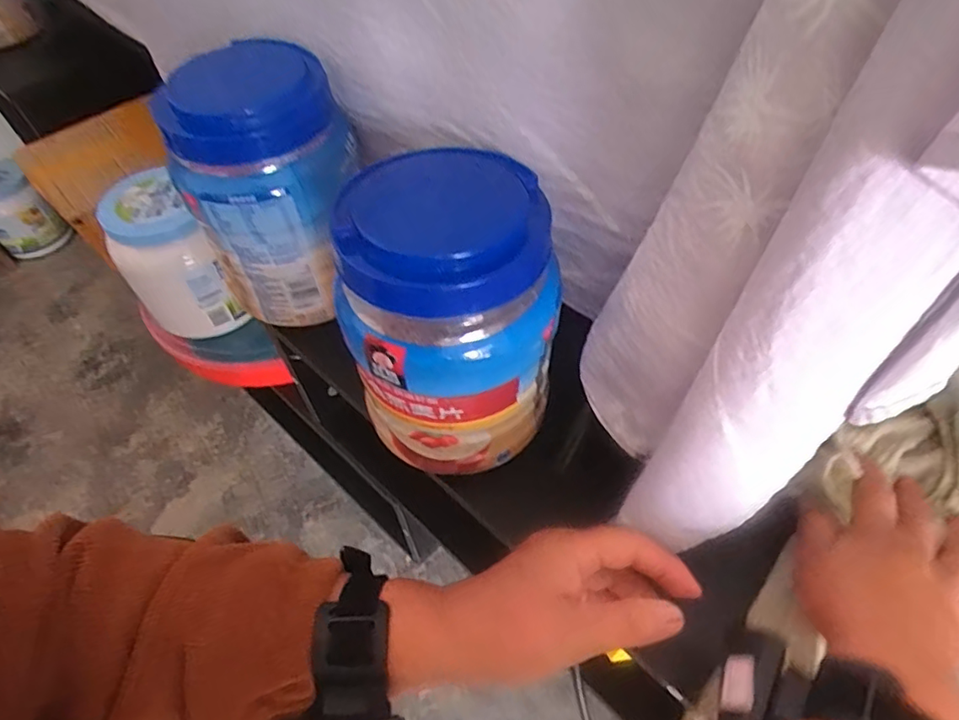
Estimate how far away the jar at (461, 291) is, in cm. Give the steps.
Endpoints: (446, 146), (446, 475)
Actual size ≈ 21.5 cm
Apparent size = 475 − 146 = 329 px
Focal length ≈ 560 px
Distance = focal length × actual size ÷ apparent size = 560 × 21.5 ÷ 329 = 36.6 cm
